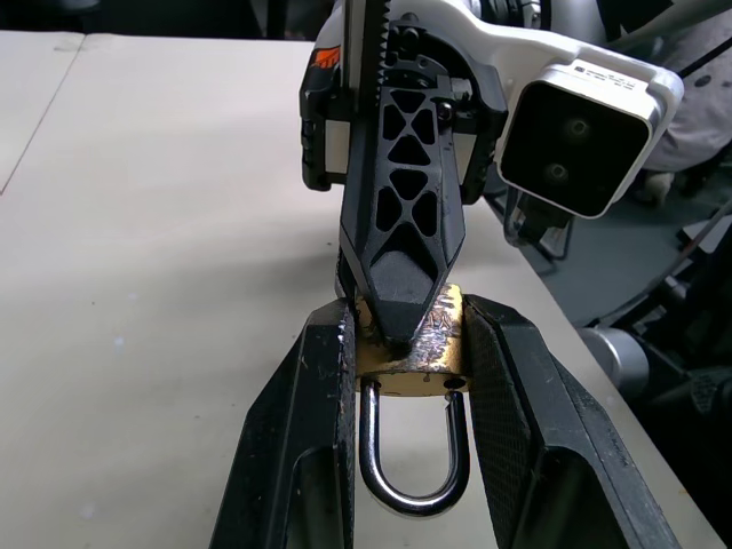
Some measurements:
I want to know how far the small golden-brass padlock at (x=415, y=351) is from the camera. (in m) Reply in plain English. Maybe 0.089 meters.
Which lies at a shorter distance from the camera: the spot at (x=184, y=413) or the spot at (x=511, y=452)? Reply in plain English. The spot at (x=511, y=452) is nearer.
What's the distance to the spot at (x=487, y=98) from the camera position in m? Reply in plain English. Roughly 0.127 meters.
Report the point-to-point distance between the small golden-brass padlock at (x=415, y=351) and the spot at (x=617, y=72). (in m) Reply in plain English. Roughly 0.116 meters.
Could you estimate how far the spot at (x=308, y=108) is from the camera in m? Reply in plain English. Around 0.125 meters.
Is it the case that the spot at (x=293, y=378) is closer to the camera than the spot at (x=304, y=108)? yes
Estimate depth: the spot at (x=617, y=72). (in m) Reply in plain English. About 0.139 meters from the camera.
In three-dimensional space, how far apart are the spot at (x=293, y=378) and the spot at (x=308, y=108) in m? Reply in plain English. They're about 0.084 meters apart.
